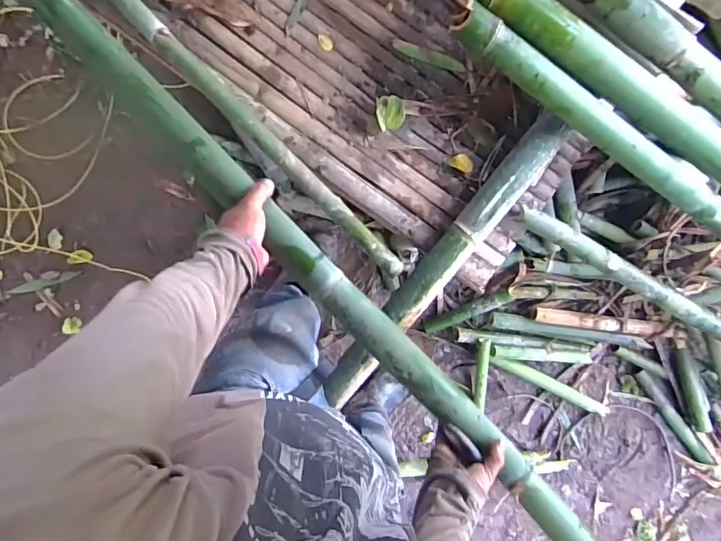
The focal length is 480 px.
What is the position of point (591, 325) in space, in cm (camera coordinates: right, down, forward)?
(67.5, 16.2, 138.4)

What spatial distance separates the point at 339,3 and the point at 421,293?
0.538 m

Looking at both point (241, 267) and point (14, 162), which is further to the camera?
point (14, 162)

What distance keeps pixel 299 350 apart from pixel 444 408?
0.239 m

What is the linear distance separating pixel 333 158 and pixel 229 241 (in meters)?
0.340

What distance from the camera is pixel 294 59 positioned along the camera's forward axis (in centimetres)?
87.1

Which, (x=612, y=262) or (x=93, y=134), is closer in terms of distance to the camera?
(x=612, y=262)

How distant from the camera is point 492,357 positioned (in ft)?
4.678

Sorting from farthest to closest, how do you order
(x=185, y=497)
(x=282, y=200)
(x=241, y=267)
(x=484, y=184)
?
1. (x=282, y=200)
2. (x=484, y=184)
3. (x=241, y=267)
4. (x=185, y=497)

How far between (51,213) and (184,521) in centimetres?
145.8

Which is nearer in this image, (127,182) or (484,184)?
(484,184)

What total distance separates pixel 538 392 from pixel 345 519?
50.86 inches

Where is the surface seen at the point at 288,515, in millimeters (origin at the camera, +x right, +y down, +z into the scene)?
(-43, 148, 289)

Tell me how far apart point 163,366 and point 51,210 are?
50.19 inches

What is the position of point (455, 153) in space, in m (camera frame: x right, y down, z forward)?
(0.175, -0.217, 0.884)

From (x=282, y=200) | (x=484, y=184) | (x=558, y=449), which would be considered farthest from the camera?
(x=558, y=449)

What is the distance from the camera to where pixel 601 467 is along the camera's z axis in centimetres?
148.7

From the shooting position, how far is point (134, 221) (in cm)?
141.1

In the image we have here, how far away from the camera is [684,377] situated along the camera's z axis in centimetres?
144.1

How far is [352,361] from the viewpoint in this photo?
0.859 metres

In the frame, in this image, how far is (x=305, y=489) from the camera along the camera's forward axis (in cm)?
33.8

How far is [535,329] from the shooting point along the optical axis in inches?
55.46

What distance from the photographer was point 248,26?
86.3cm
